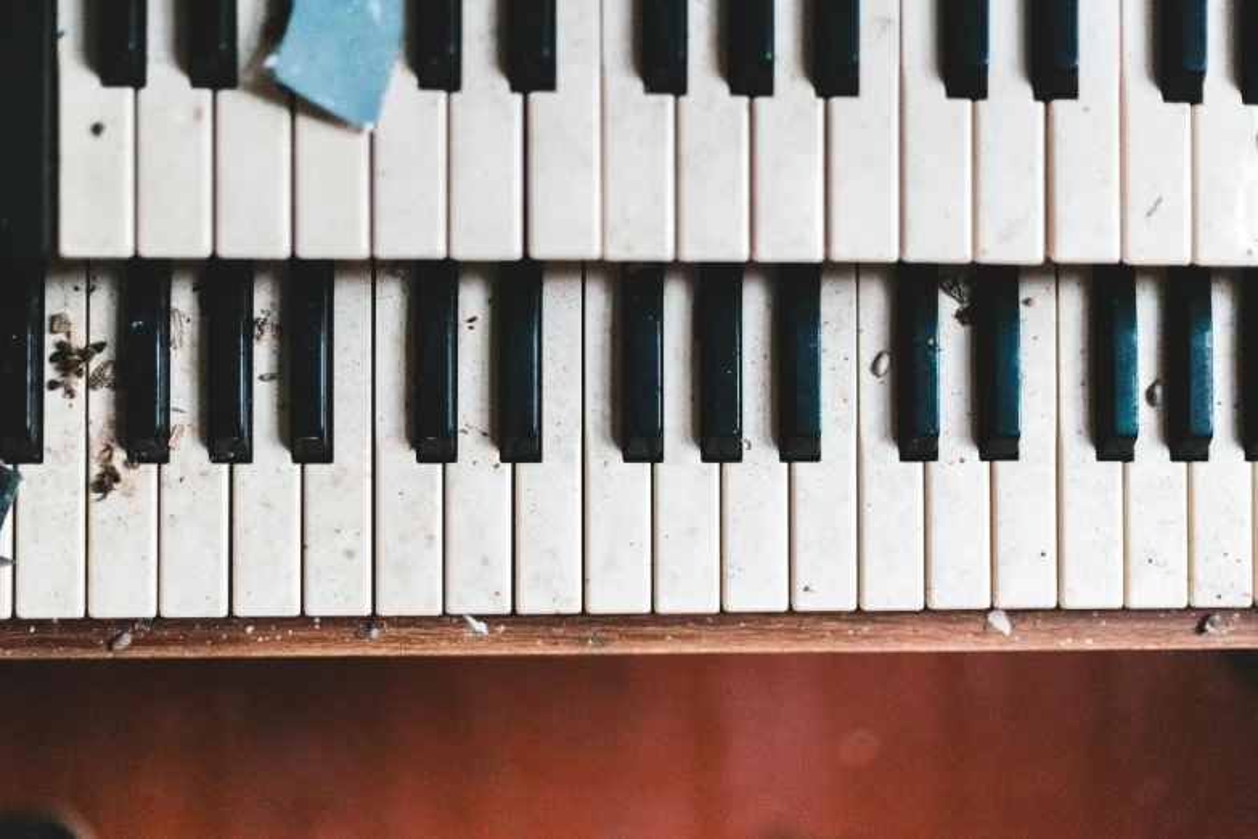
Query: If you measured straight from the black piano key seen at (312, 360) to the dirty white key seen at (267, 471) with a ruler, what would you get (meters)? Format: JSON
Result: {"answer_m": 0.040}
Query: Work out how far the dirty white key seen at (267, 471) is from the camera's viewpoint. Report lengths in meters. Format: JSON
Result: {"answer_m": 0.443}
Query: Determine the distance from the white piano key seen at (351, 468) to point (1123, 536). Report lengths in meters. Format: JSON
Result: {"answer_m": 0.265}
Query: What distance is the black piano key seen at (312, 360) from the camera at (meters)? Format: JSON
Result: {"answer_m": 0.439}
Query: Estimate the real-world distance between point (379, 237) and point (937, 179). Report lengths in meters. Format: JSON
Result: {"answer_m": 0.181}
